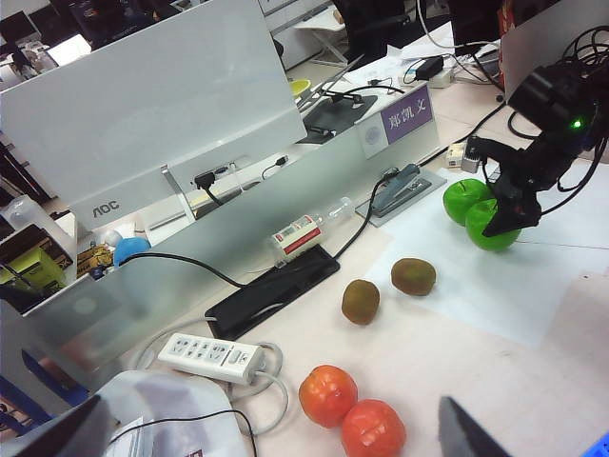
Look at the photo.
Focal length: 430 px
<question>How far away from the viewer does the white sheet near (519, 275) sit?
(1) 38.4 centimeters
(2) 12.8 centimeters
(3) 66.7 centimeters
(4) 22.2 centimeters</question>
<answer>3</answer>
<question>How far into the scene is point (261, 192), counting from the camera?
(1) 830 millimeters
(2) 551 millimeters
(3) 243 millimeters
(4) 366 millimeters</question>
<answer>1</answer>
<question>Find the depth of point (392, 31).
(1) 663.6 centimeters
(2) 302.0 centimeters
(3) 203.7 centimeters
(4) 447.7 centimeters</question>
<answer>3</answer>
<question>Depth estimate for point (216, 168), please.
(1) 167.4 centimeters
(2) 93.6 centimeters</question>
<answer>2</answer>
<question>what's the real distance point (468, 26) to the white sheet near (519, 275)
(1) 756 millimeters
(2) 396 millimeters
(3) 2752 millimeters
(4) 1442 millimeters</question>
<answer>1</answer>
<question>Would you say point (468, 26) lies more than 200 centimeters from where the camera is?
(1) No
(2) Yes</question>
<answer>1</answer>
